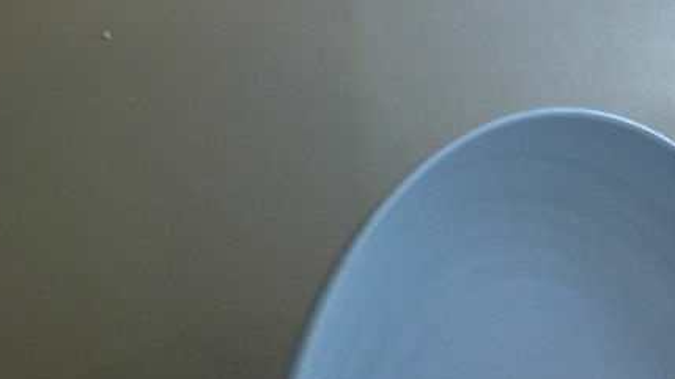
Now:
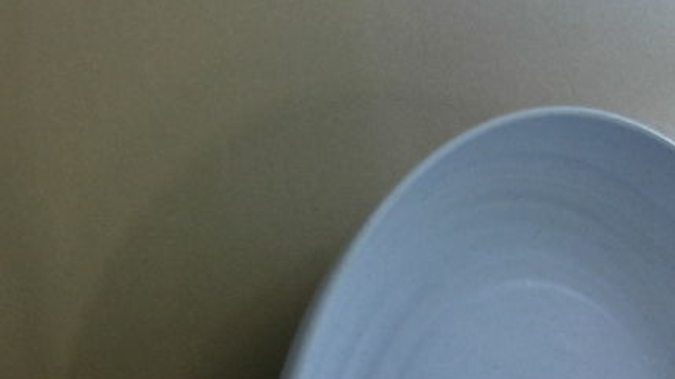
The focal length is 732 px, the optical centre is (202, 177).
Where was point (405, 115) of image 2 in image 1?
hidden
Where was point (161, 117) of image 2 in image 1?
[172, 308]
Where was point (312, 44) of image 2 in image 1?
[290, 235]
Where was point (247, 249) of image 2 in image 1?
out of view
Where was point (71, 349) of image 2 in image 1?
out of view
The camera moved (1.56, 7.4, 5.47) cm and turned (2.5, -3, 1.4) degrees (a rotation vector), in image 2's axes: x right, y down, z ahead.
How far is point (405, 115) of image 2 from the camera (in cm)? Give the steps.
In image 1: hidden, so can't triangulate
Depth by eye ≈ 23.2 cm
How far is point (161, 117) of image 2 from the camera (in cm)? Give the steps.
In image 1: (172, 308)
Lens distortion: small
Corrected for the turn = (172, 308) rotated by (-2.5, 3, -1.4) degrees = (214, 341)
Disparity in y = 341 - 117 = 224 px
Pixels from centre = 341 - 177 = 164 px
Depth = (focal length · move down - pixels from centre · move ahead) / disparity = (732 · 7.4 - 164 · 5.47) / 224 = (5416.8 - 897.08) / 224 = 4519.72 / 224 = 20.2 cm
